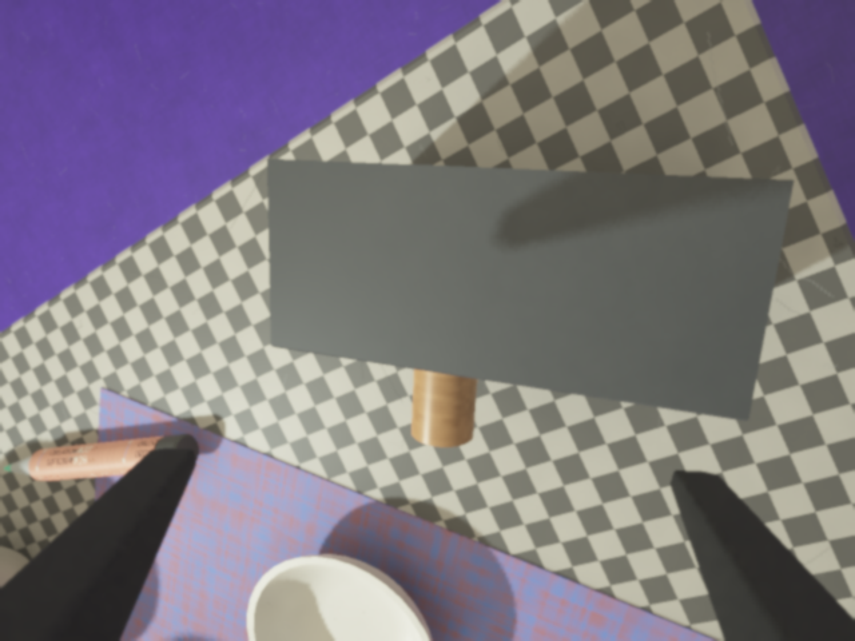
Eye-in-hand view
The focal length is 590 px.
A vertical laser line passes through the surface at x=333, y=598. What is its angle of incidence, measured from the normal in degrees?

0 degrees

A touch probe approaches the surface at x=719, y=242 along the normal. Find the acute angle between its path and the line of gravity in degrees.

0 degrees

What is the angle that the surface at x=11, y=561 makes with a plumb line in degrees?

41 degrees

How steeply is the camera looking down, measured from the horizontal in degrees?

67 degrees

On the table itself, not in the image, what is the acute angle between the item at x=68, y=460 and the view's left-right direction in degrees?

13 degrees

